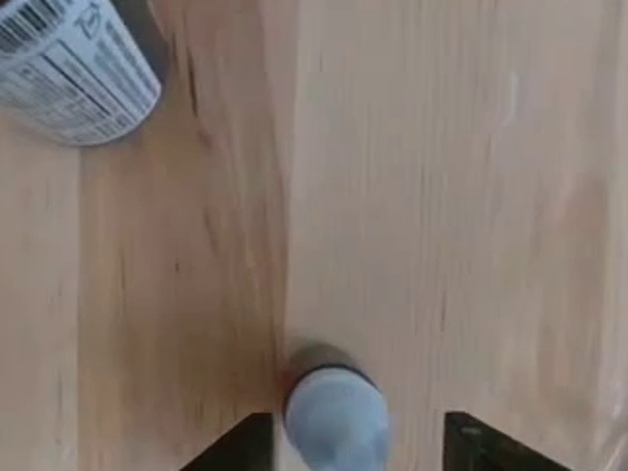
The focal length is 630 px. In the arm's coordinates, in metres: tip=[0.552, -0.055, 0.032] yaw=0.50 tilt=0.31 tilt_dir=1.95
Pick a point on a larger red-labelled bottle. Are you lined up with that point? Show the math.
Larger red-labelled bottle: at (47, 43)
Where the gripper would land: (359, 436)
Offset right in the picture ≈ -0.043 m
Offset up in the picture ≈ 0.054 m
Picture right, in the arm's axes = (cos(yaw), sin(yaw)) = (cos(0.50), sin(0.50)) = (0.878, 0.479)
Picture up, in the arm's axes = (-sin(yaw), cos(yaw)) = (-0.479, 0.878)
Move = offset right × picture right + offset up × picture up = -0.043 × (0.878, 0.479) + 0.054 × (-0.479, 0.878) = (-0.064, 0.027) m
Target = tip + move = (0.552, -0.055) + (-0.064, 0.027) = (0.488, -0.028) m
Distance to move = √((-0.064)² + 0.027²) = 0.069 m
Lined up (within 0.02 m)? 0.069 ≥ 0.02, so no
